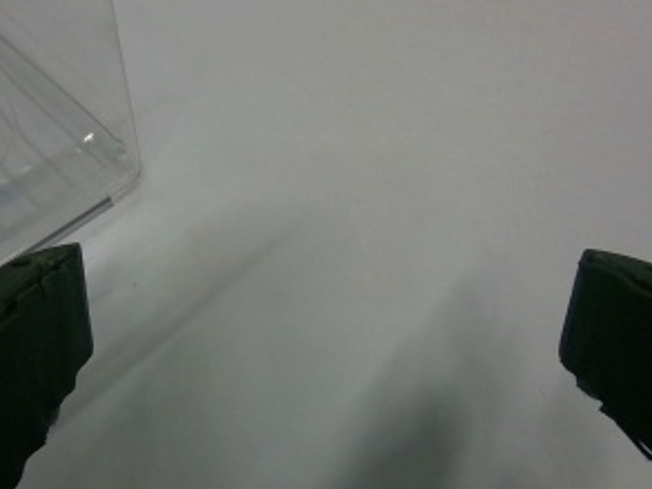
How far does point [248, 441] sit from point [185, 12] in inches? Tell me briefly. Roughly 6.1 in.
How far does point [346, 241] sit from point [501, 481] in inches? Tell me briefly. Roughly 2.7 in.
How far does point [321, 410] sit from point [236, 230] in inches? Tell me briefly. Roughly 2.1 in.
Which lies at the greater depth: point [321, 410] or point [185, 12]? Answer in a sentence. Point [185, 12] is deeper.
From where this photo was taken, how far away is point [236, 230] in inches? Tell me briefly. 5.3 in or so.
